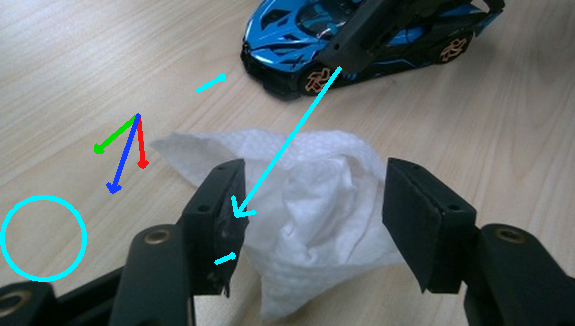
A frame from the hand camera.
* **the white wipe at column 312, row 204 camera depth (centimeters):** 8
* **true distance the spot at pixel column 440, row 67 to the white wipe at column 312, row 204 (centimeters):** 16
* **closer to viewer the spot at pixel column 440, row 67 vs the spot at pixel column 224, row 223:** spot at pixel column 224, row 223
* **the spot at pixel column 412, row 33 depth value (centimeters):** 16
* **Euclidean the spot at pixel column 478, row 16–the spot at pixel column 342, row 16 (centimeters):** 8
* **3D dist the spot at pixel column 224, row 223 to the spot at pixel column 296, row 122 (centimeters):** 10
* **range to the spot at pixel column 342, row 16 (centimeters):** 16
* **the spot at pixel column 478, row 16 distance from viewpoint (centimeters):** 17
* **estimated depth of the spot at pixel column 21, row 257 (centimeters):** 12
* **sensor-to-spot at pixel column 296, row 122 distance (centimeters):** 16
